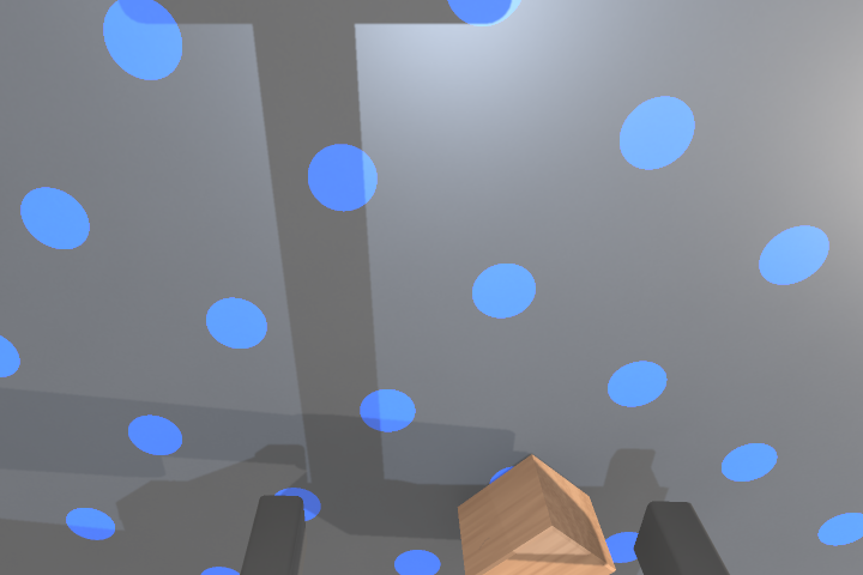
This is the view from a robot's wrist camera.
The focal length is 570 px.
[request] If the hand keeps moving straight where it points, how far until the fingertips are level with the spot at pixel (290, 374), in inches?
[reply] 0.7 inches
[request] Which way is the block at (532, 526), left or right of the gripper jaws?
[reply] right
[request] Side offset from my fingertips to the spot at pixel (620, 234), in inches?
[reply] 1.0 inches right
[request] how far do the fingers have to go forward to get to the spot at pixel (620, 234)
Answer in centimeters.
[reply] 1.7 centimeters
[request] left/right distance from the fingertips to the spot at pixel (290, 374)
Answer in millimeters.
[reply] 41 millimeters left
